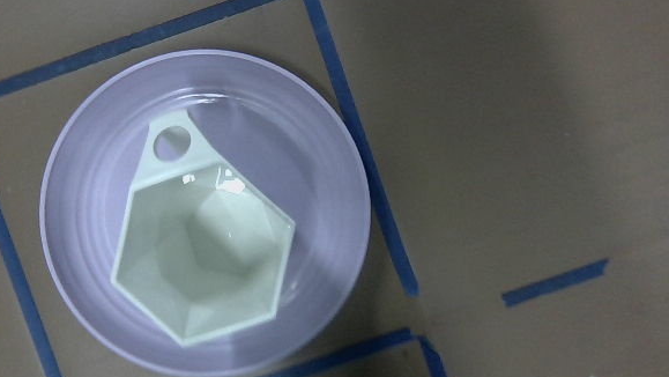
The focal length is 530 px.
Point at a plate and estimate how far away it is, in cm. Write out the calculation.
Location: (257, 112)
Edge pixels: (57, 287), (351, 139)
Size in the image = sqrt((351 - 57)**2 + (287 - 139)**2) = 329 px
Real size ~ 19.8 cm
Distance from the camera = focal length * real size / size in the image = 530 * 19.8 / 329 = 31.9 cm
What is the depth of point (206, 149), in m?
0.244
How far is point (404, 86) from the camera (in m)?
0.347
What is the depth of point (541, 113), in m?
0.349
